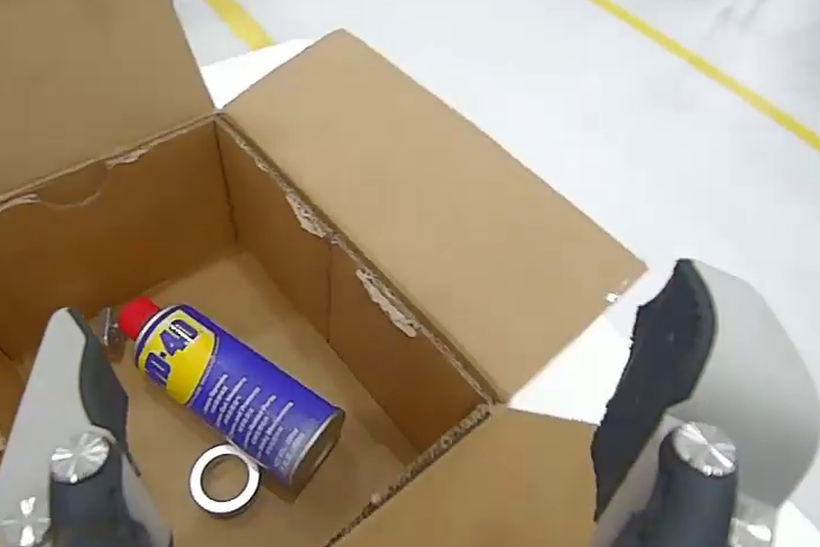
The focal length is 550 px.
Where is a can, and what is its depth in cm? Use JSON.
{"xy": [243, 397], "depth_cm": 38.8}
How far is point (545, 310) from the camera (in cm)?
32.1
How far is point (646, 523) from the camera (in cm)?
7.1
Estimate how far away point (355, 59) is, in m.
0.429
